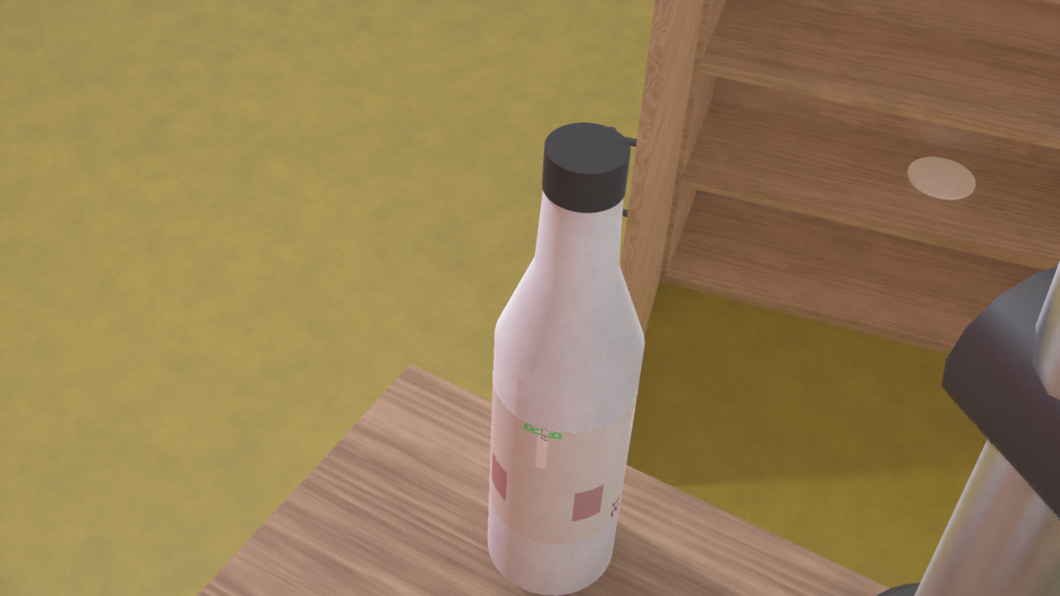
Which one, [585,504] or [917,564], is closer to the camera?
[585,504]

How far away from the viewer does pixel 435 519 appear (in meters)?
0.583

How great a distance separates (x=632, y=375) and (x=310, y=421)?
117.4 cm

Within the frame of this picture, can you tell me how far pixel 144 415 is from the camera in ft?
5.205

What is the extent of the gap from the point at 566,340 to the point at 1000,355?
0.498 feet

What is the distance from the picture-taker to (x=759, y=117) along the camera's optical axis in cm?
179.8

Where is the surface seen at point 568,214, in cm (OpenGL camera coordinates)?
(1.3, 2.9, -42.3)

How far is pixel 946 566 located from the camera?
446 millimetres

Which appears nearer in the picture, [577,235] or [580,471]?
[577,235]

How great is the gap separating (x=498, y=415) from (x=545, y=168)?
4.78 inches

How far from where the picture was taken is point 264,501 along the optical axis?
149.5 centimetres

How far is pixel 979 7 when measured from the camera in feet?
5.249

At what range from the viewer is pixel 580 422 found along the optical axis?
47.3 cm

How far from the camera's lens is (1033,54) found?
1.607m

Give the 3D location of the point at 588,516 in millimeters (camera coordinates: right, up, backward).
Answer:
(25, -94, -519)

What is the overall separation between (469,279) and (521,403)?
4.387ft

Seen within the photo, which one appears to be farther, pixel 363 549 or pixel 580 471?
pixel 363 549
